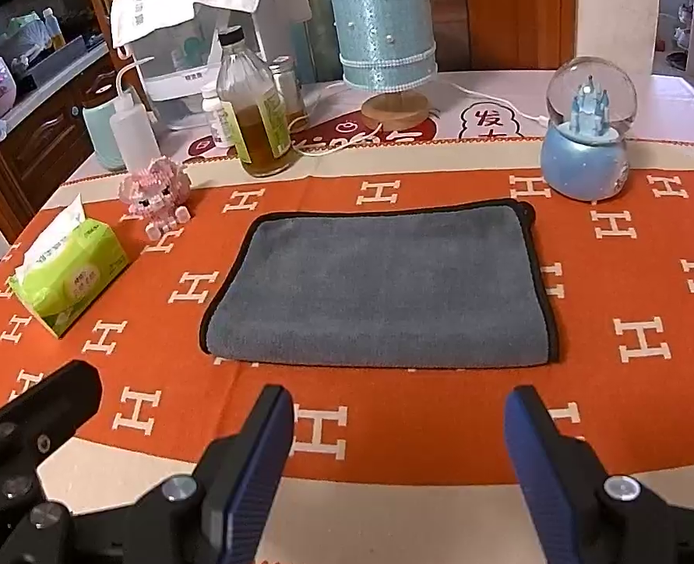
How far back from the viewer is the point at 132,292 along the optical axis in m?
0.503

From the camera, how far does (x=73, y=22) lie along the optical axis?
171.0 centimetres

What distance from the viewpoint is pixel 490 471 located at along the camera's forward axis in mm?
298

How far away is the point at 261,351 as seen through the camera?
1.286 ft

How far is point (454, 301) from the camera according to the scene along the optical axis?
393 mm

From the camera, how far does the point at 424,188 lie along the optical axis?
536 mm

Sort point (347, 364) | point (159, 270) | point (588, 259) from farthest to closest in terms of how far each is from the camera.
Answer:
1. point (159, 270)
2. point (588, 259)
3. point (347, 364)

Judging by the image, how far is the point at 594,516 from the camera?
0.236 ft

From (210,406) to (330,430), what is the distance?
0.108 metres

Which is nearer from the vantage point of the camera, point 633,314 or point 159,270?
point 633,314

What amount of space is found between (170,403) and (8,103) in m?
1.585

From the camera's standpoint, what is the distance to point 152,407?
0.390 metres

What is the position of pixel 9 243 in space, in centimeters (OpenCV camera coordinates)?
(-115.8, -12.1, 132.6)

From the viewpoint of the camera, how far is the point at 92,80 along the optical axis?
1647 millimetres

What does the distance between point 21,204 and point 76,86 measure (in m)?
0.585

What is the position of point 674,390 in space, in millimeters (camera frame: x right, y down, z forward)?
(250, 87, 299)

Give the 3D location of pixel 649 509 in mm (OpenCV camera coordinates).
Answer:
(55, 44, 69)

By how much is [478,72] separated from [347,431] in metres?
0.668

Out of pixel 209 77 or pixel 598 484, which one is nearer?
pixel 598 484

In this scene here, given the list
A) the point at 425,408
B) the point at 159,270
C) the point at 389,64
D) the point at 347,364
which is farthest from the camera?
the point at 389,64

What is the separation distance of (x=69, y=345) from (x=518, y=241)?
48.3 centimetres

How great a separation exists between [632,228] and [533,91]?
354 millimetres

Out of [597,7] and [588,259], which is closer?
[588,259]
